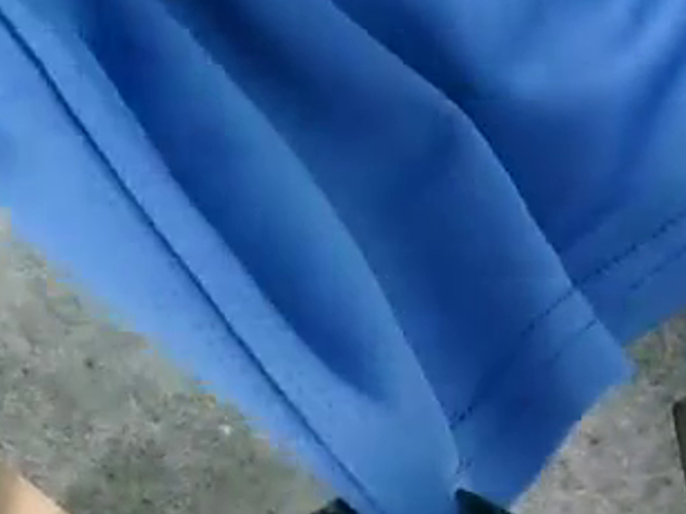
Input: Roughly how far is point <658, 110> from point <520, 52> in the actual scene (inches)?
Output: 1
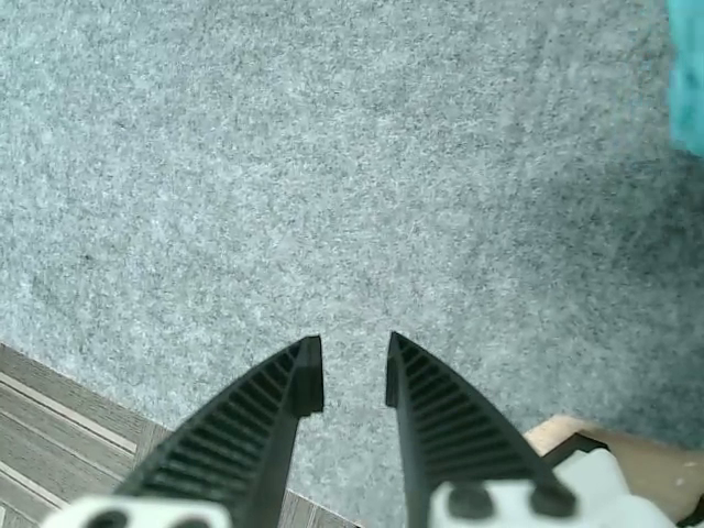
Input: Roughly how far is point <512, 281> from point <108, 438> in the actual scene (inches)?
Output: 48
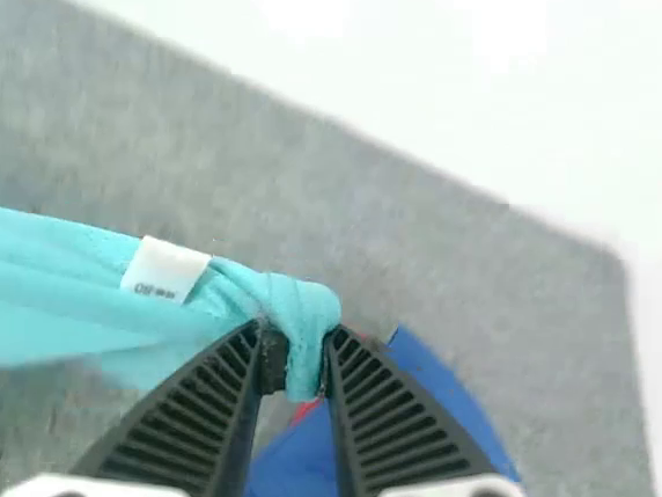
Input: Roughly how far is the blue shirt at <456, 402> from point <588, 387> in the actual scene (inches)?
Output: 9
